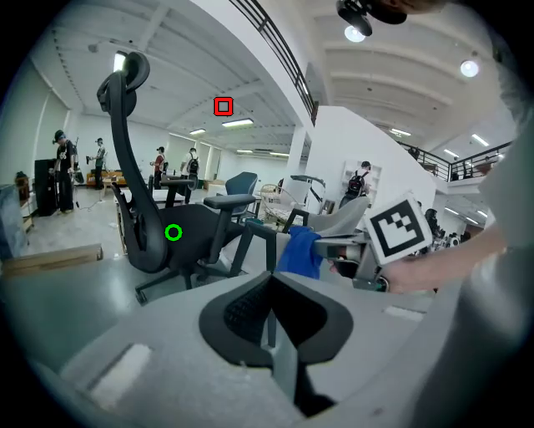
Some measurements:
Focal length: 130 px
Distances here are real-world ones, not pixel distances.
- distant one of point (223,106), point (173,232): Point (223,106).
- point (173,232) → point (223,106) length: 3.67 m.
